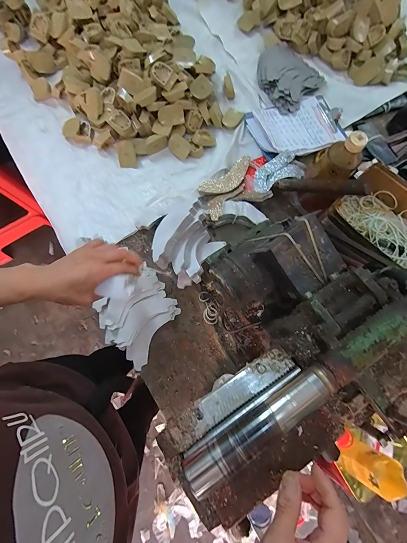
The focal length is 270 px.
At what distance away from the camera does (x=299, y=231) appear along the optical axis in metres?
0.359

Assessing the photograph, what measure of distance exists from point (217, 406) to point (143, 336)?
254 mm

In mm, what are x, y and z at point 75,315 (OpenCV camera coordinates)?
(-574, 199, 1199)

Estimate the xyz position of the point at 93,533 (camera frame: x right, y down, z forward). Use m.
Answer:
(-0.093, 0.221, 0.225)

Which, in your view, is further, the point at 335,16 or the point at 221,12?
the point at 221,12

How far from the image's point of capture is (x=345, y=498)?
1111 mm

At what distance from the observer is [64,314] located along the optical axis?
3.943 ft

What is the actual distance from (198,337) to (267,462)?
26.7cm

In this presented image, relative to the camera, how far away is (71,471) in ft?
0.771

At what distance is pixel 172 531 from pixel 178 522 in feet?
0.129

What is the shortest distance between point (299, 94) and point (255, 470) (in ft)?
2.590

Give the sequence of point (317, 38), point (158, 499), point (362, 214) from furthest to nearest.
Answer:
point (158, 499), point (317, 38), point (362, 214)

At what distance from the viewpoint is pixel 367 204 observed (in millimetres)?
525

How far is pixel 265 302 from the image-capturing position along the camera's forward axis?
1.587ft

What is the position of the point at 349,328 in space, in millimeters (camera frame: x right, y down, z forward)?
(170, 66, 313)

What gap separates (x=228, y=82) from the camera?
2.182ft

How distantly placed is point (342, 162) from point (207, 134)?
1.022 feet

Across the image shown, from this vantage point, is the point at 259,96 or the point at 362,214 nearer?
the point at 362,214

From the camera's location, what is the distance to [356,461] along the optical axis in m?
0.722

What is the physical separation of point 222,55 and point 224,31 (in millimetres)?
74

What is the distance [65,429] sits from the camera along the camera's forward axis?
10.02 inches

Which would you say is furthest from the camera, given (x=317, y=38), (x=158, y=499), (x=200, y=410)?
(x=158, y=499)

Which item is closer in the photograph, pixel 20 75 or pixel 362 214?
pixel 362 214
